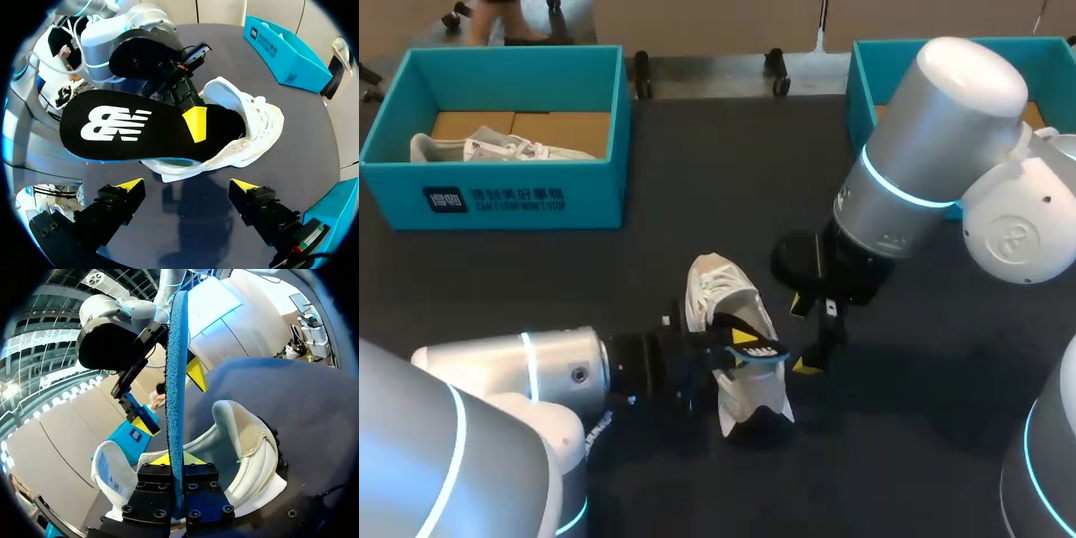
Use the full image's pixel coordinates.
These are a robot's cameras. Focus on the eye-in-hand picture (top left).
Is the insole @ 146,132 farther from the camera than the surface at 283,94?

No.

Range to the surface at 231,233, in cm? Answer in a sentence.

Seen from the camera, the surface at 231,233 lies at a depth of 17.2 centimetres.

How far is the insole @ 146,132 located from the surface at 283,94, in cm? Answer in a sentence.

In the real scene, the insole @ 146,132 and the surface at 283,94 are separated by 39.8 centimetres, point to point.

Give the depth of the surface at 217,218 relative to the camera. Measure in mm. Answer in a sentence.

The z-distance from the camera to the surface at 217,218 is 189 millimetres.

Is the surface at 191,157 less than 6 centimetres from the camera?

No.

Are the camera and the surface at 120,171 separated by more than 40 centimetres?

No.

